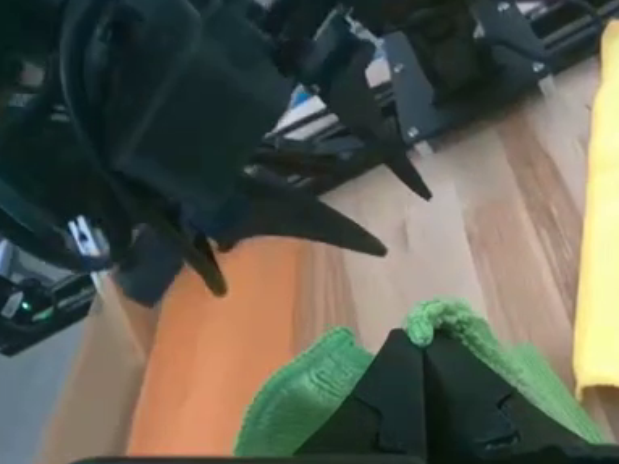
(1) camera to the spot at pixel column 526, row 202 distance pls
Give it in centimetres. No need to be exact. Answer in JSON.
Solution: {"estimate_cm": 35}
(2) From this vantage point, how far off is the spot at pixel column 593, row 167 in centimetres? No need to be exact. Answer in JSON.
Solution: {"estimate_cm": 33}
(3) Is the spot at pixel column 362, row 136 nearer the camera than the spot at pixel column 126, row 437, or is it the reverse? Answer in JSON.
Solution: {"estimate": "spot at pixel column 362, row 136"}
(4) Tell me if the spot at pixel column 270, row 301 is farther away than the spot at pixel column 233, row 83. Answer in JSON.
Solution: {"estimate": true}
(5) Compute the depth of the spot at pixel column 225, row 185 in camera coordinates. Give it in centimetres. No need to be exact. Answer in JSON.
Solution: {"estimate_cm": 17}
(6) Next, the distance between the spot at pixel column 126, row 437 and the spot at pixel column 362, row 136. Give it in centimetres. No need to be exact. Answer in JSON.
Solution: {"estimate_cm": 36}
